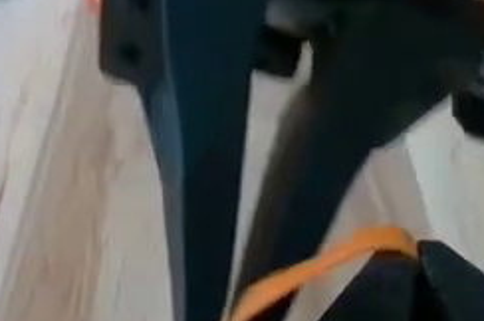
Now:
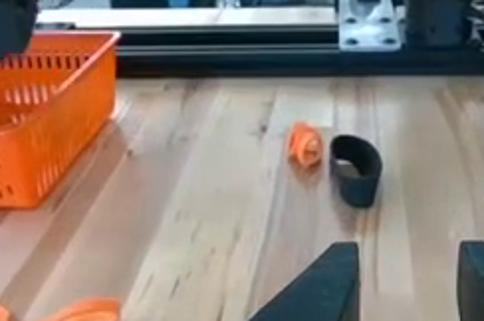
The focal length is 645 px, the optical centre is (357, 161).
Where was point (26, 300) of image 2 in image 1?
out of view
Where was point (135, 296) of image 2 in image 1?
out of view
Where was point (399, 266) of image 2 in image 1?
hidden
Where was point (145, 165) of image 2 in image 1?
out of view
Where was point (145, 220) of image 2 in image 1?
out of view
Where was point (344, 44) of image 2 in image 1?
out of view
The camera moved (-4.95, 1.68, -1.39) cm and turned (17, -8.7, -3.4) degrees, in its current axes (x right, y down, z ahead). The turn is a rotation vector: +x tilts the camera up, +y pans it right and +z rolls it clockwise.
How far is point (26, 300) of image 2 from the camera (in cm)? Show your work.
In image 1: out of view, so can't triangulate
Estimated depth: about 29.9 cm
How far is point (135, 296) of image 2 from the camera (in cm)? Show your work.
In image 1: out of view, so can't triangulate
Estimated depth: about 30.1 cm
